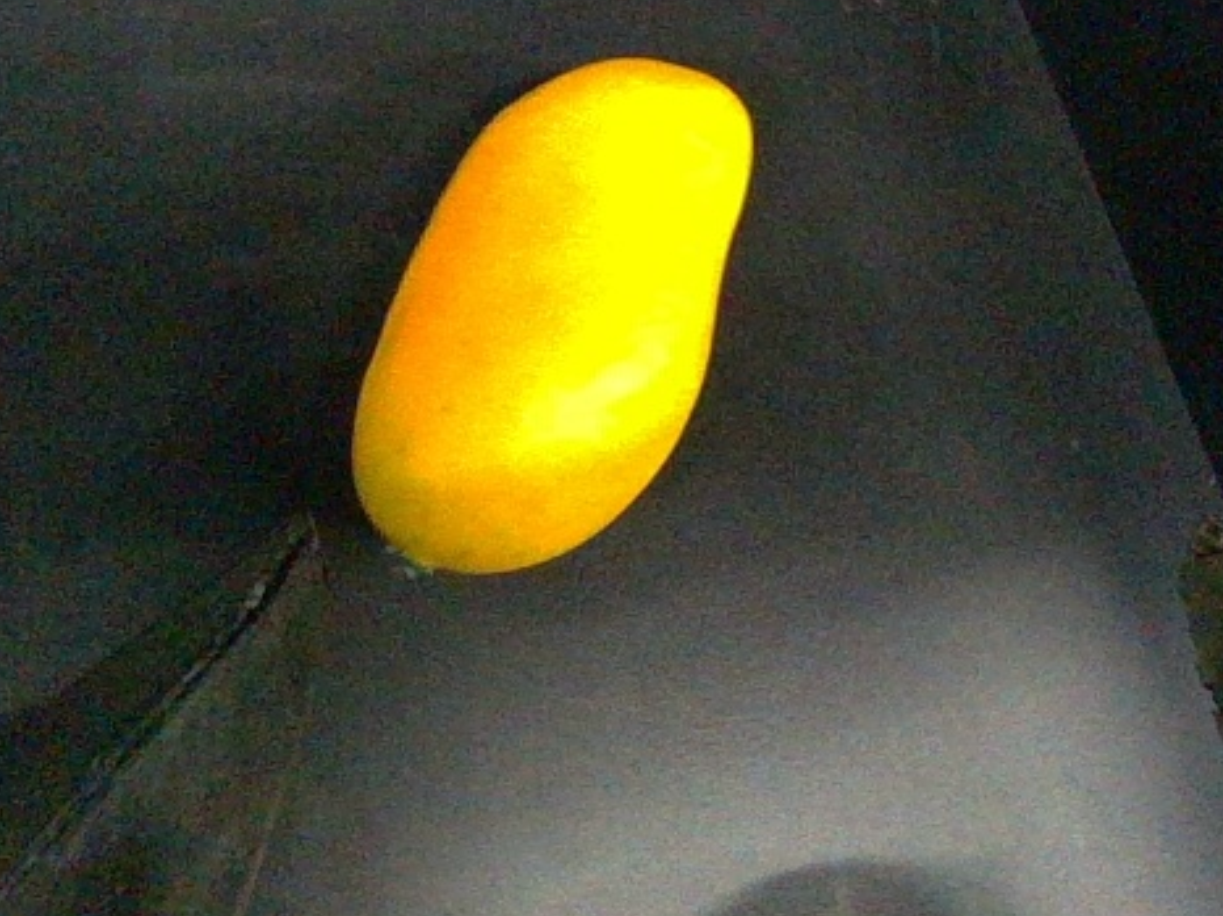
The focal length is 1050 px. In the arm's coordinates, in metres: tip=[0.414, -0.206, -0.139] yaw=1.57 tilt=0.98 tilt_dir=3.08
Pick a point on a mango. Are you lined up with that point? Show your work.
Mango: at (539, 358)
Going straight down, the gripper lands at: (620, 675)
Error right in the image ~ -0.020 m
Error up in the image ~ 0.045 m
Image right, in the arm's axes = (cos(yaw), sin(yaw)) = (cos(1.57), sin(1.57)) = (0.001, 1.000)
Image up, in the arm's axes = (-sin(yaw), cos(yaw)) = (-1.000, 0.001)
Move = error right * image right + error up * image up = -0.020 * (0.001, 1.000) + 0.045 * (-1.000, 0.001) = (-0.045, -0.020) m
Target = tip + move = (0.414, -0.206) + (-0.045, -0.020) = (0.369, -0.226) m
Length of the move = sqrt((-0.045)**2 + (-0.020)**2) = 0.049 m
Lined up (within 0.02 m)? 0.049 >= 0.02, so no
